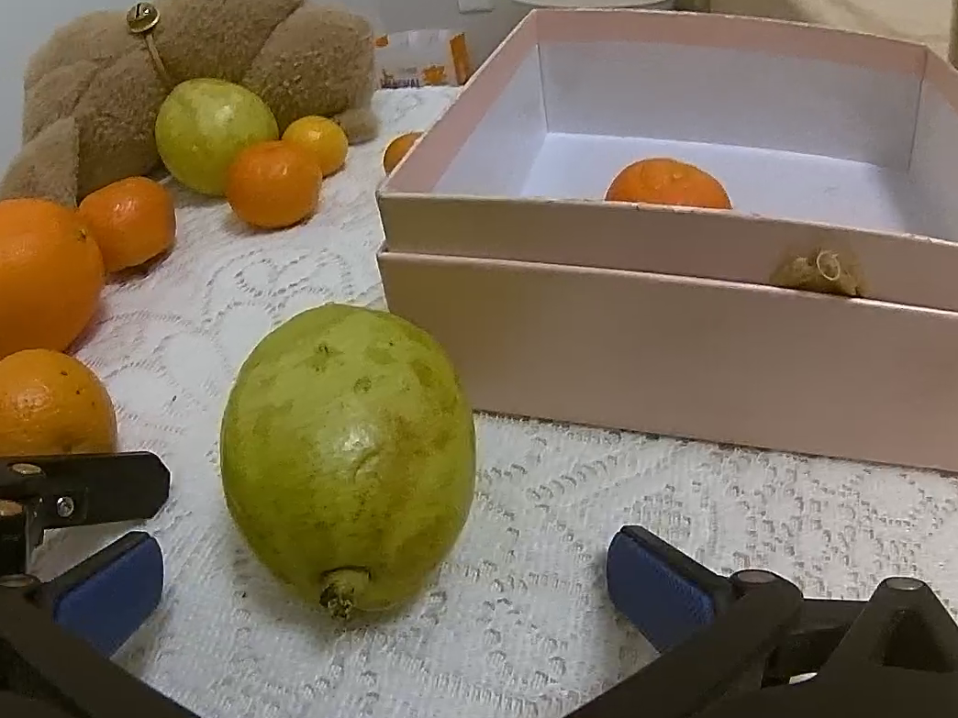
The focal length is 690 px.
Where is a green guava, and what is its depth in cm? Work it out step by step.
Location: (348, 456)
Opposite edges: (266, 569), (432, 338)
Apparent span = √((432 − 266)² + (569 − 338)²) = 284 px
Real span ≈ 5.6 cm
Distance = focal length × real span ÷ apparent span = 690 × 5.6 ÷ 284 = 13.6 cm
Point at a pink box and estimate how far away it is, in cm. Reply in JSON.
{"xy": [742, 346], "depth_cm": 14.2}
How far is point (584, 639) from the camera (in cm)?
13.5
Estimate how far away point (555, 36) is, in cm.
28.4
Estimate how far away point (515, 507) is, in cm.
16.5
